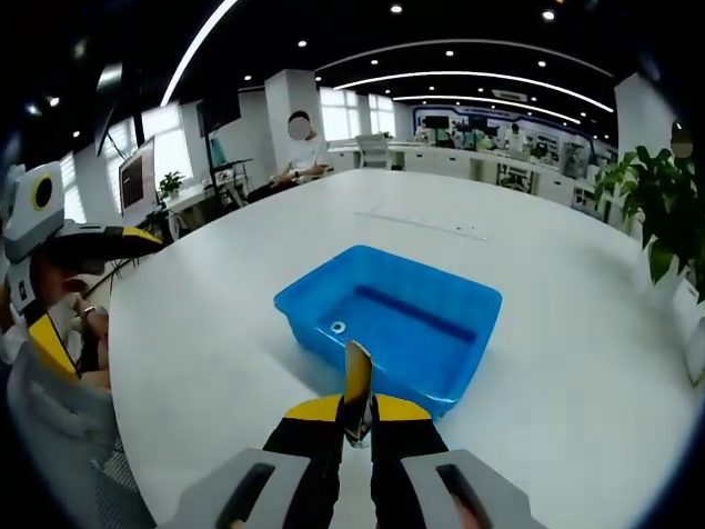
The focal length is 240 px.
- Estimate depth: the surface at (338, 131). Use inches.
= 189.8
- Give me the depth of the surface at (312, 335). Use inches.
= 7.1
- I'm trying to figure out if the surface at (264, 167) or the container at (386, 321) is closer to the camera. Which?
= container at (386, 321)
- Of the surface at (363, 277) and the surface at (437, 278), is the latter farther from the camera?
= No
- How much distance separates the camera from the surface at (515, 173) in inches?
= 137.0
- If I'm looking through this camera, how far away is the surface at (501, 331) in inches?
= 7.9
